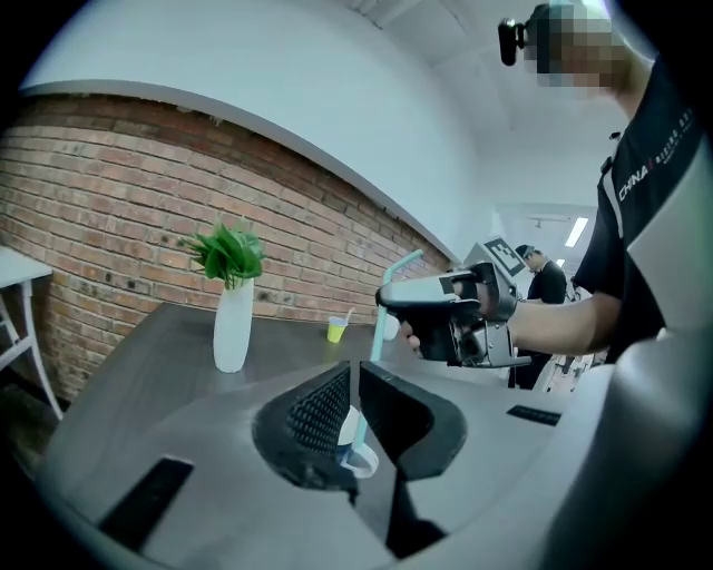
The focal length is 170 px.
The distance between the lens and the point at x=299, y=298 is 72cm.
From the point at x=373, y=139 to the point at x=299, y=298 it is 81cm.
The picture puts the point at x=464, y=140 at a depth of 123cm.
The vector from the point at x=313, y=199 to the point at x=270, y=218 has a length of 21cm.
